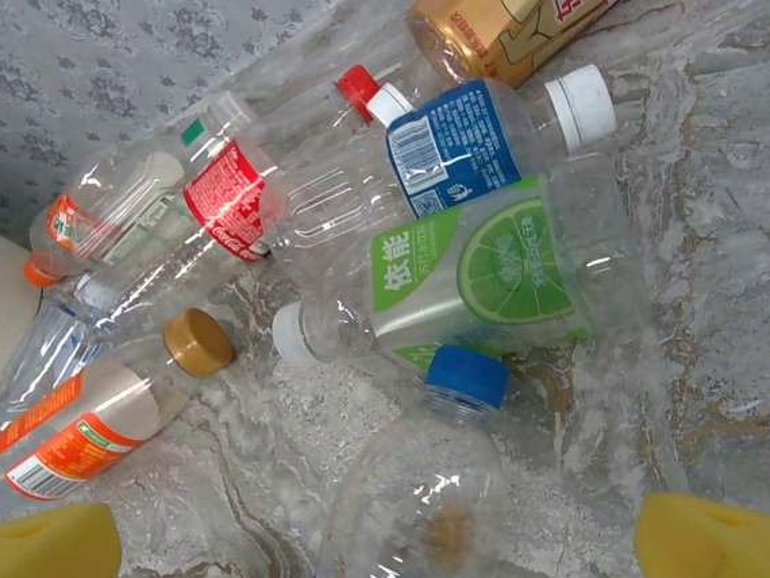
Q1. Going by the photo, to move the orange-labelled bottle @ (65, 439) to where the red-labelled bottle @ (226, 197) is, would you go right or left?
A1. Right

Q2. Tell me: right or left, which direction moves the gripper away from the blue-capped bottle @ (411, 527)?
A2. Left

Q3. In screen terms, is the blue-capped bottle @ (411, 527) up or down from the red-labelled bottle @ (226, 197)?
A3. Down

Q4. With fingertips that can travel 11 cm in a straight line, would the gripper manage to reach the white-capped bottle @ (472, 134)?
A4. No

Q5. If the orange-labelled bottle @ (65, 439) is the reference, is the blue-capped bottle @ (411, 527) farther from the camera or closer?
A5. Closer

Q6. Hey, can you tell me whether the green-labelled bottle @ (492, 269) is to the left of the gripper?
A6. No

